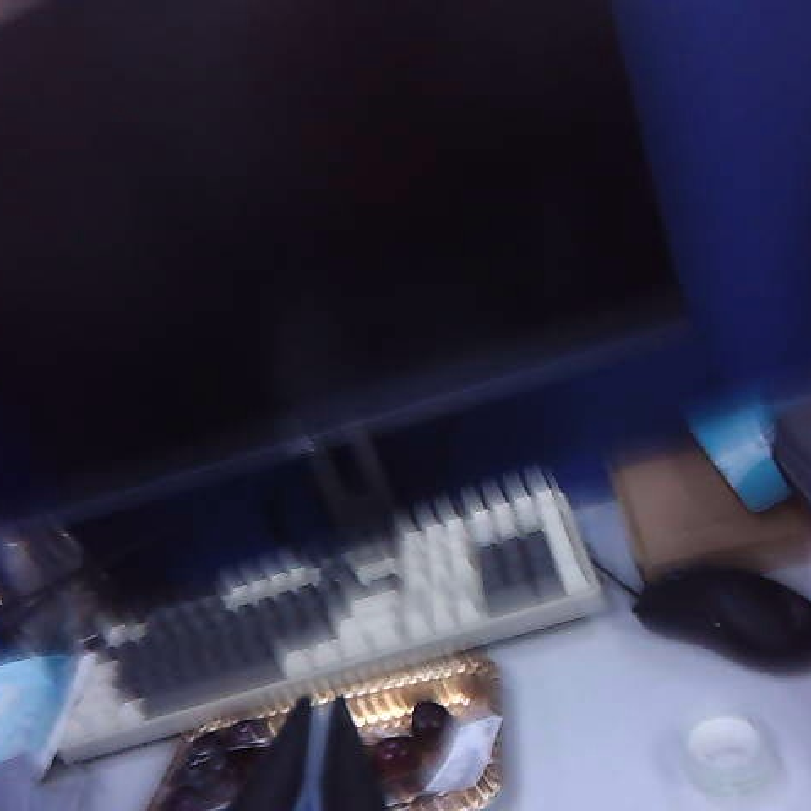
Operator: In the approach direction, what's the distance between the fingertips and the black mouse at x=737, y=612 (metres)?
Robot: Roughly 0.280 metres.
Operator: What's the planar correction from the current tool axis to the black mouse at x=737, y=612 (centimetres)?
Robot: Go 21.6 centimetres to the right and 27.6 centimetres down.
